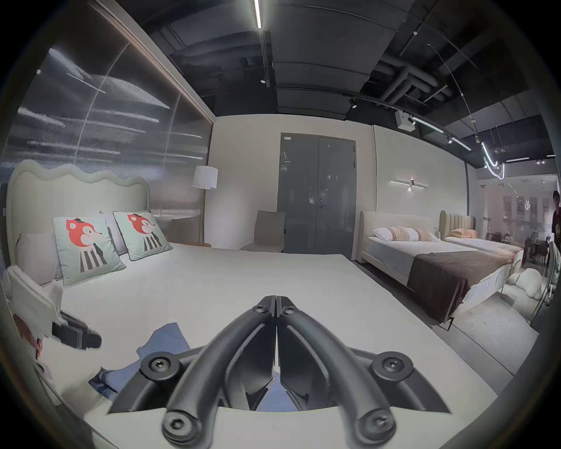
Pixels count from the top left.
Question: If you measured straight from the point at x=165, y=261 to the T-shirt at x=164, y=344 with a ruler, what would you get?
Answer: 0.77 meters.

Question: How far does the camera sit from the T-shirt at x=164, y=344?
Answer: 0.28 meters.

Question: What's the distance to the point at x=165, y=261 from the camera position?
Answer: 0.90 meters.

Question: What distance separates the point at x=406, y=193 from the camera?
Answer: 2.78 meters.

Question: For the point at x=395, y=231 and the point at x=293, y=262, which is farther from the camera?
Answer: The point at x=395, y=231.

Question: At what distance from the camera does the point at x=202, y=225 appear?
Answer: 2.81 meters.

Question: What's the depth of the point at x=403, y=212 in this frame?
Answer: 2.81 meters.

